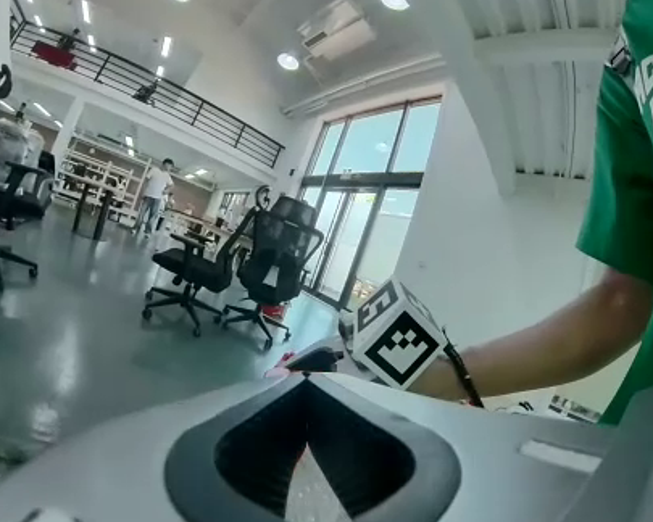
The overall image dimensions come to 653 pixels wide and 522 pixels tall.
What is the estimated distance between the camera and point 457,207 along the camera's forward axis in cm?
308.3

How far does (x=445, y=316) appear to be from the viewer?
9.472ft

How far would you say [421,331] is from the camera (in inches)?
7.93

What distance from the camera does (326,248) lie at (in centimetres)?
502.4

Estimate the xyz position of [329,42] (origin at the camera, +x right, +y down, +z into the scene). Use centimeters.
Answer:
(15.0, -451.6, 402.7)

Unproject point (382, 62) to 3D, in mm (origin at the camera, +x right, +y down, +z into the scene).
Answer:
(1227, -4066, 4132)

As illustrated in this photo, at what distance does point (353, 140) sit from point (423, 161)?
6.538ft

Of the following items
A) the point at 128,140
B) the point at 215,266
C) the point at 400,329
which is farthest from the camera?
the point at 128,140

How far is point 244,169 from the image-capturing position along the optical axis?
6054 millimetres

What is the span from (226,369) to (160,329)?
1.775 feet

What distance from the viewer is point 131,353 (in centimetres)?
98.6

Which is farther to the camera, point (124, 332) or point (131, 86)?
point (131, 86)

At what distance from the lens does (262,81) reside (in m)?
5.668

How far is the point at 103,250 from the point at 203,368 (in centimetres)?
236.7

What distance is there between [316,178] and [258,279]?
4.619 m

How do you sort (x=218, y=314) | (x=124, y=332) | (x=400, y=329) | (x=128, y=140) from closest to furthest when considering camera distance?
(x=400, y=329) → (x=124, y=332) → (x=218, y=314) → (x=128, y=140)

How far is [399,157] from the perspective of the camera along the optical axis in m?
4.309

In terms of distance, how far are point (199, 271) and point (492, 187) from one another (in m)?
3.401

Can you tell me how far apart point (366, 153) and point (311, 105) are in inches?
95.79

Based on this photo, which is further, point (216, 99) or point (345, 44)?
point (216, 99)

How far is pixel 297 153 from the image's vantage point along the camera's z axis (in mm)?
6183

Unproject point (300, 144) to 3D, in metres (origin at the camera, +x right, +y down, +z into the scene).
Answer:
(-0.670, -3.187, 6.206)
